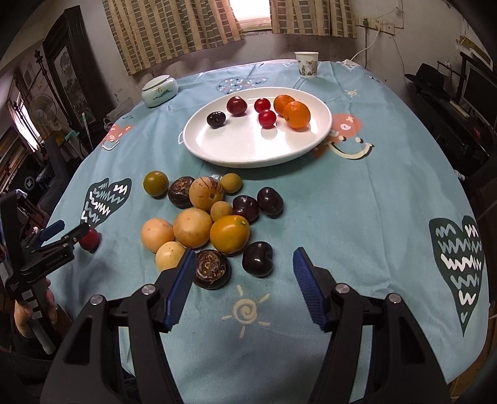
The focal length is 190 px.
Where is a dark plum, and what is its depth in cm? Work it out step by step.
Pixel: (257, 258)
Edges: (242, 257), (272, 261)
Span in the image = √((272 − 242)² + (261 − 257)²) = 30 px
Actual span ≈ 2.8 cm
Depth = focal length × actual span / span in the image = 190 × 2.8 / 30 = 17.7 cm
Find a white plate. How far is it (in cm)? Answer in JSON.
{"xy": [236, 146], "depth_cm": 29.9}
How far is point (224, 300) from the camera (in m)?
0.168
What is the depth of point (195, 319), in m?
0.158
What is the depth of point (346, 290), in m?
0.071
